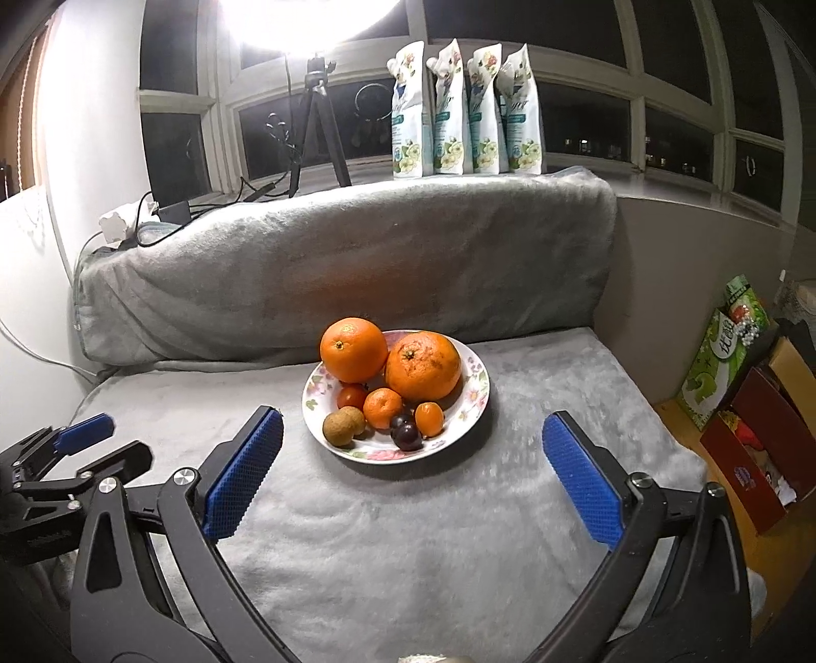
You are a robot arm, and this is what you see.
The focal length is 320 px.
Does the small orange fruit at (383, 404) measure narrower than 1 cm? Return JSON.
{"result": false}
Using the wrist camera's axes, express the position of the plate at (463, 408) relative to the small orange fruit at (383, 404) as left/right, up/down and forward/back distances. (in cm) Positive means right and down and forward. Return JSON.
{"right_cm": 7.1, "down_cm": 0.5, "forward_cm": 0.2}
